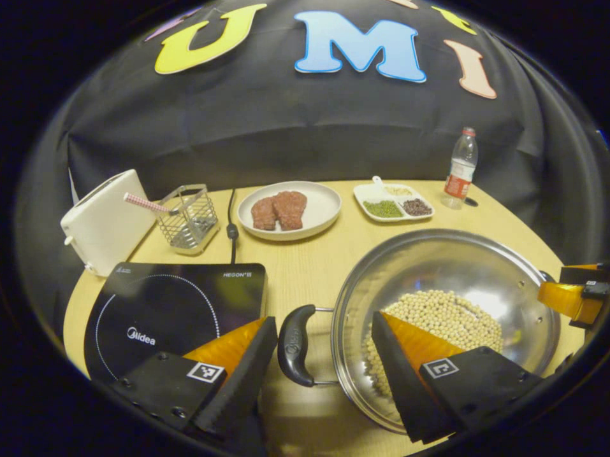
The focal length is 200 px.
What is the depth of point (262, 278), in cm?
20.1
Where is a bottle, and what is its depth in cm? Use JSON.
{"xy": [463, 155], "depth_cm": 32.0}
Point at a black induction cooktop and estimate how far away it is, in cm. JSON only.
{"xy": [169, 306], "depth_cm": 15.9}
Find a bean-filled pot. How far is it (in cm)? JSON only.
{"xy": [452, 260], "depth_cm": 20.9}
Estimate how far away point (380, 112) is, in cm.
39.7
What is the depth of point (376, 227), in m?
0.343
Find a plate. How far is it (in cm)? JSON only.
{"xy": [322, 210], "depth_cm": 38.1}
